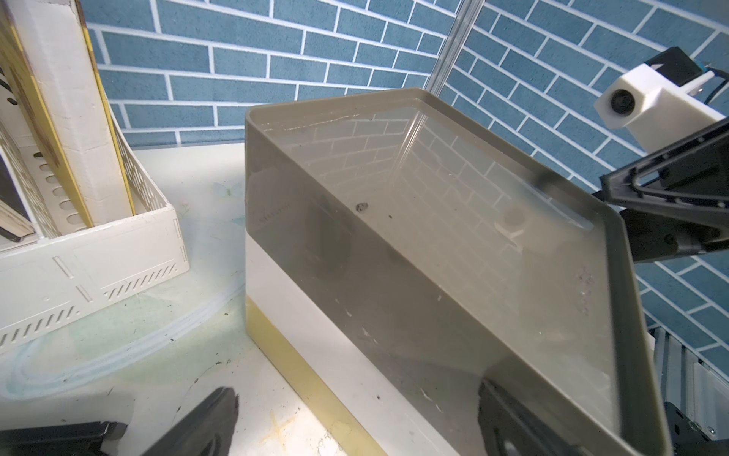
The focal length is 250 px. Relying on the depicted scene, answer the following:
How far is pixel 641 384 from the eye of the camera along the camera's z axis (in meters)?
0.095

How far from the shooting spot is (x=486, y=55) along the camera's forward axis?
61.5 centimetres

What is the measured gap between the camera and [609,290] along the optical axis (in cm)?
14.6

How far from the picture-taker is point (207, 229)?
0.333 metres

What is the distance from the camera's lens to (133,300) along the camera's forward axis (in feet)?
0.839

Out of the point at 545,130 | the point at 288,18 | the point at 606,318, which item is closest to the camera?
the point at 606,318

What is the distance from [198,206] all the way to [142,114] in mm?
176

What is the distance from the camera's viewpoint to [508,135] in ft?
2.052

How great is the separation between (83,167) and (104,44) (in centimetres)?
20.6

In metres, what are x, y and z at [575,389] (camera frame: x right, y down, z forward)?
(0.081, 0.050, 0.094)

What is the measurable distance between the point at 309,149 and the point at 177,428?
12.6cm

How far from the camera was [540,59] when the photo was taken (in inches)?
21.35

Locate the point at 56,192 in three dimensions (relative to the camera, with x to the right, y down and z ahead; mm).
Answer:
(-347, -57, 295)

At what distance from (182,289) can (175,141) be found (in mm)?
287

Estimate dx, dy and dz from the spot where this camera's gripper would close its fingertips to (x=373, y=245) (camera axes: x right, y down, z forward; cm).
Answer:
(0.7, -5.0, 0.7)

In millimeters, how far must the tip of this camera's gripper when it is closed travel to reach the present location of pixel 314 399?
151

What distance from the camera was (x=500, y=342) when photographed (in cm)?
8.0

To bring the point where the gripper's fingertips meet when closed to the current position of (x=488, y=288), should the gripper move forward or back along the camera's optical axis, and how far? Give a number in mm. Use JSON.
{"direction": "forward", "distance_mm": 25}

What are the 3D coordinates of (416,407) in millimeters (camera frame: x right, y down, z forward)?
(30, 75, 124)

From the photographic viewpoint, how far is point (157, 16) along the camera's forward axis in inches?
12.81

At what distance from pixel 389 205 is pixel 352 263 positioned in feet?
0.142

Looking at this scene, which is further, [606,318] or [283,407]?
[283,407]

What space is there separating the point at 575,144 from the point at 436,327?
65.9 centimetres

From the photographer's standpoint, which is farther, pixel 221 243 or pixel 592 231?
pixel 221 243

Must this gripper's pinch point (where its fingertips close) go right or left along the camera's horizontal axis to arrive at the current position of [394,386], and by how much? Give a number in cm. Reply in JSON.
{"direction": "right", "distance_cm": 1.9}

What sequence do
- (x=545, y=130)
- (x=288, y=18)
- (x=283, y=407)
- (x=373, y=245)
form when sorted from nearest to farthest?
(x=373, y=245), (x=283, y=407), (x=288, y=18), (x=545, y=130)

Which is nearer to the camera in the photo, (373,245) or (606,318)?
(373,245)
